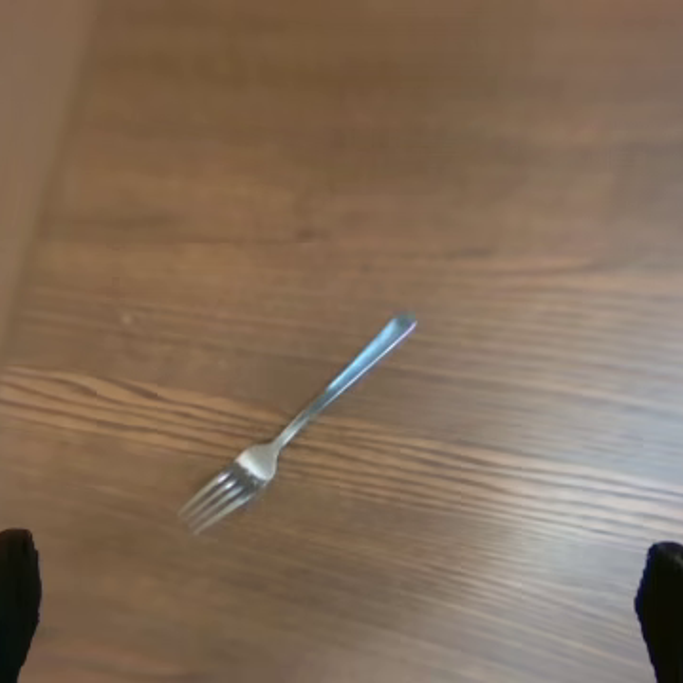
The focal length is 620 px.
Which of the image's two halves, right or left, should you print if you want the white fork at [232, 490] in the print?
left
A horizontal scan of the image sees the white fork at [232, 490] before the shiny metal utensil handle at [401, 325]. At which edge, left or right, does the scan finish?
right
